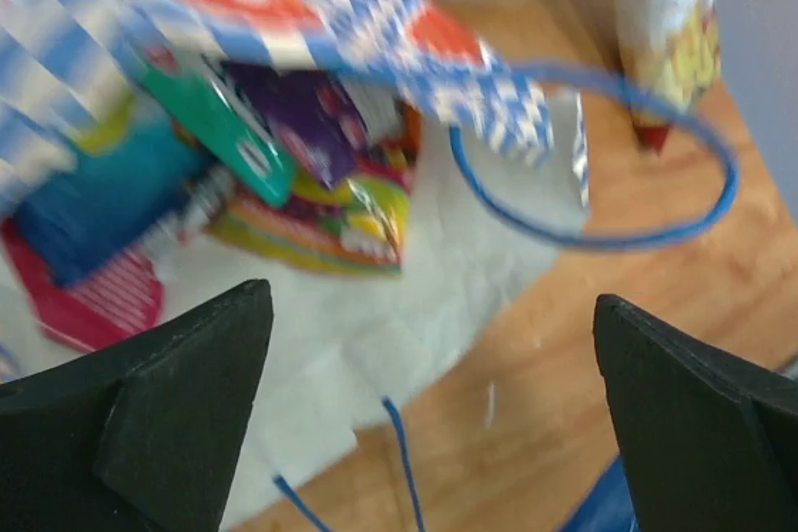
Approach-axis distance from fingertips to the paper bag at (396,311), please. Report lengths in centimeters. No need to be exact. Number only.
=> 11
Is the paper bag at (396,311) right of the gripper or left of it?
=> left
